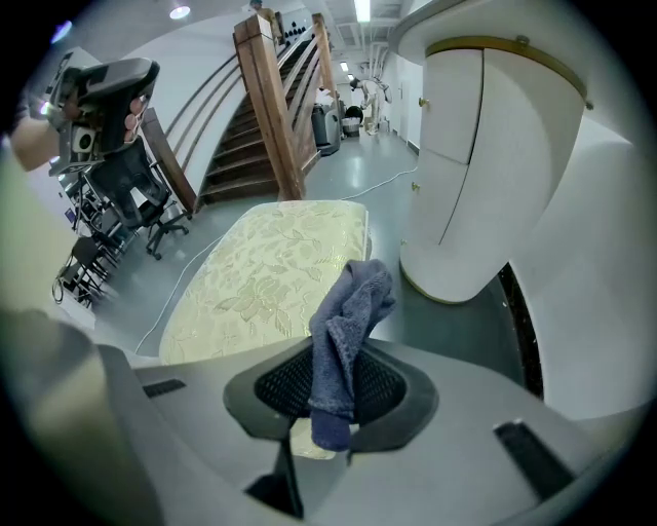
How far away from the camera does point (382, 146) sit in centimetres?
206.1

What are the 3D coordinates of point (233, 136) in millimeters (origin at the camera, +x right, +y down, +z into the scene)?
(-1268, -1602, 1434)

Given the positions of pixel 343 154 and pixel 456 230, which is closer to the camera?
pixel 456 230

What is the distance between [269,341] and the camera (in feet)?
0.41

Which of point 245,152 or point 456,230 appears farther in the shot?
point 245,152

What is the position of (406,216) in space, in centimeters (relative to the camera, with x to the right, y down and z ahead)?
(45.4, -29.3, 90.6)

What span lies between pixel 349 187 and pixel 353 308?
131.4 cm

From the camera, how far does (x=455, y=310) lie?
0.50 metres

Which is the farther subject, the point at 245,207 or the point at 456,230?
the point at 245,207

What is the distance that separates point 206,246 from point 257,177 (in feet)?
2.68

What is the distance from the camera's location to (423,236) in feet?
1.42

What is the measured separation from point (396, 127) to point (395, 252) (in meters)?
3.65

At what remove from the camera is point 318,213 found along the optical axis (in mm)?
241

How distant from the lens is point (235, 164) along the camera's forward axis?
135.3cm

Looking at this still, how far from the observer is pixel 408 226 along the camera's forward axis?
0.52 meters

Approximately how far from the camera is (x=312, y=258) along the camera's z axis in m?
0.18

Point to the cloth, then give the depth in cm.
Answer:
(351, 304), 9.7 cm

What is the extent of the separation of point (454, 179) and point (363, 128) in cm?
417.5
